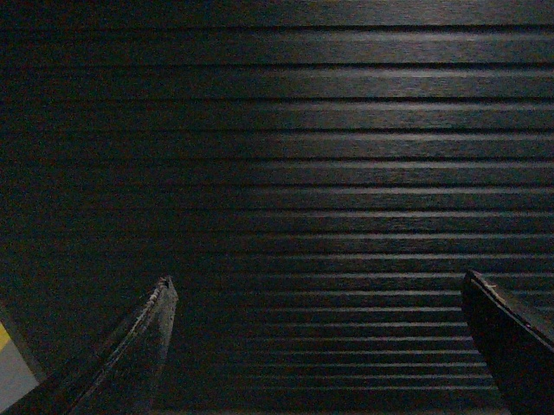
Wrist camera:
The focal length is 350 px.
Input: How far is the spot at (300, 222) away from the spot at (137, 164)? In centimeters, please.
Output: around 13.9 centimeters
Input: How far is the spot at (347, 38) away from the spot at (53, 280)? In centimeters, please.
Output: around 32.6 centimeters
Input: How far is the spot at (541, 63) away from the spot at (177, 104)? In centimeters, please.
Output: around 25.0 centimeters
Input: More than 40 centimeters between the camera and the spot at (541, 63)?
Output: no
Input: Report the depth value at the spot at (233, 171). In centimeters, please.
Output: around 27.2 centimeters
Input: Tell me if the spot at (347, 38) is nearer to the camera than 60 centimeters.
Output: yes
